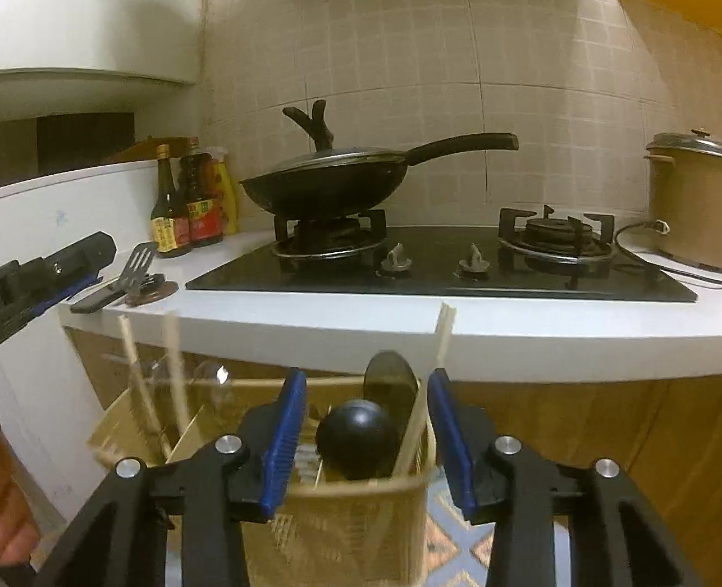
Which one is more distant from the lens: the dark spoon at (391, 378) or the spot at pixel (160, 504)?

It's the dark spoon at (391, 378).

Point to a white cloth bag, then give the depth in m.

I don't see a white cloth bag.

